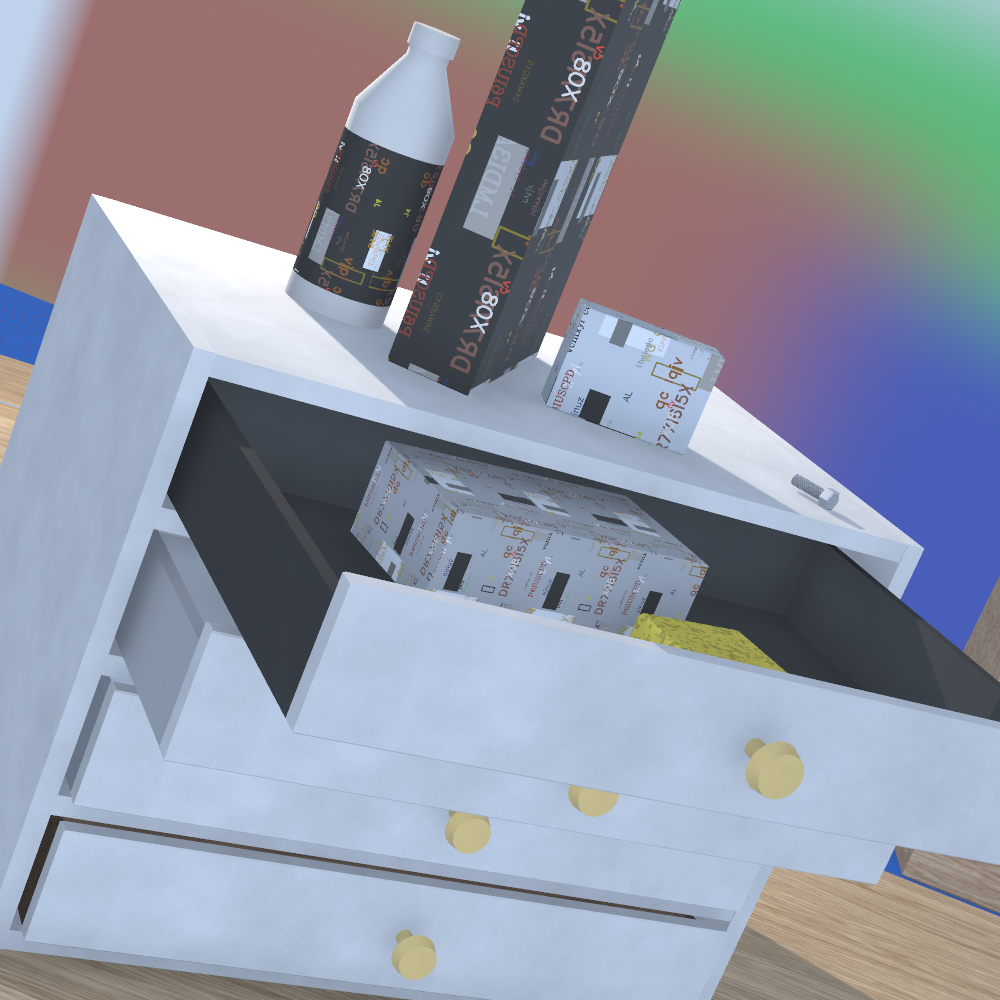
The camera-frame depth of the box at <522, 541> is 3.5 ft.
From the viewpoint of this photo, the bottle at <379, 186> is 3.9 ft away.
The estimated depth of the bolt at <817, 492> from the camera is 4.1 ft.
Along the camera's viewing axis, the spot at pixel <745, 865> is 4.2 ft out.
